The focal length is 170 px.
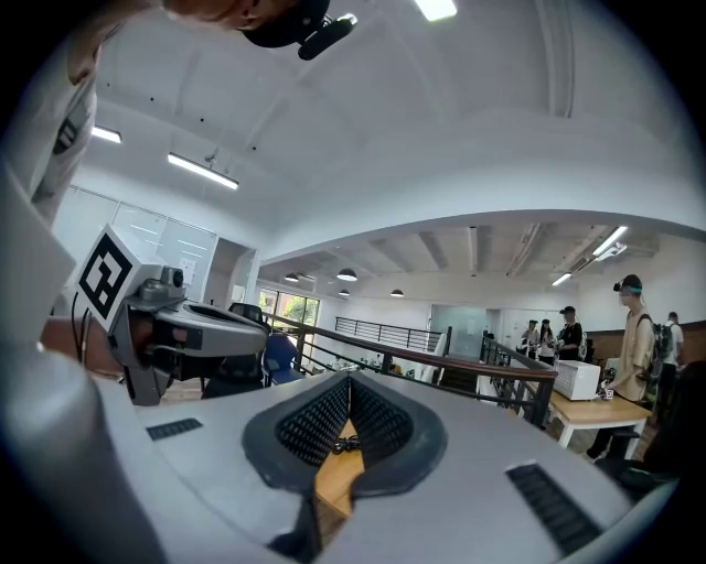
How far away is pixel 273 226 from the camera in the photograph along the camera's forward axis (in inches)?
140.94

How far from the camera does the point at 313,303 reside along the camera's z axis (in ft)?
25.457

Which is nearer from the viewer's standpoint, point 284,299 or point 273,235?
point 273,235

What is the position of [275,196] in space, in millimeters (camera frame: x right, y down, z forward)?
(-1791, -2122, 3376)

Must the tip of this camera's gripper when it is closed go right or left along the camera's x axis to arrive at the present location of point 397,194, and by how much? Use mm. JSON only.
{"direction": "right", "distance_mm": 496}

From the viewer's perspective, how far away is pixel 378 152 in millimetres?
1964

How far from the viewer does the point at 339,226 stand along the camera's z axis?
2083 mm

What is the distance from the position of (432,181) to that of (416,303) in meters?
5.818

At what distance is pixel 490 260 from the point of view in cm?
434.2

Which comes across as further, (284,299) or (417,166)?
(284,299)

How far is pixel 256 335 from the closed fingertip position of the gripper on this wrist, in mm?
90

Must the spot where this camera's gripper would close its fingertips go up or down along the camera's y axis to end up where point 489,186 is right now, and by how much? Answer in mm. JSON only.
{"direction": "up", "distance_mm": 910}

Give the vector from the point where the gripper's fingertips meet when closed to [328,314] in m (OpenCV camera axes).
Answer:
(-1.142, 1.213, 7.657)

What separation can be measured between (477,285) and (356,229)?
5.732m

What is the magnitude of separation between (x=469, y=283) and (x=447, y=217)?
555.1cm

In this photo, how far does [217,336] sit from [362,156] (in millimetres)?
2899

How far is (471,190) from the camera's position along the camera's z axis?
113.8 cm

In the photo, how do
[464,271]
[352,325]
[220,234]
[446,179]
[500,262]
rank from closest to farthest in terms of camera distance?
1. [446,179]
2. [220,234]
3. [500,262]
4. [464,271]
5. [352,325]

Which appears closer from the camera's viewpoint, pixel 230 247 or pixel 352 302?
pixel 230 247

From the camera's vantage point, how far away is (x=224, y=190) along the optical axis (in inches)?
106.45

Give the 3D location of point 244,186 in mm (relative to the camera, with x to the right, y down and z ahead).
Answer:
(-2352, -2208, 2919)

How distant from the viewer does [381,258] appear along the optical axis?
5746mm

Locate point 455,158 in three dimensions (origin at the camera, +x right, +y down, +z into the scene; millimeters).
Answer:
(1046, -1327, 1281)

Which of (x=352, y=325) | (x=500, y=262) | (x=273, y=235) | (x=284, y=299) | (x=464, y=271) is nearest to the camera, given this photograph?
(x=273, y=235)

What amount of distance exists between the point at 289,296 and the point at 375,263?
3.924 m

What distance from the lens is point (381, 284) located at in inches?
297.96

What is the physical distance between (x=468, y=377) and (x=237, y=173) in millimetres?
8361
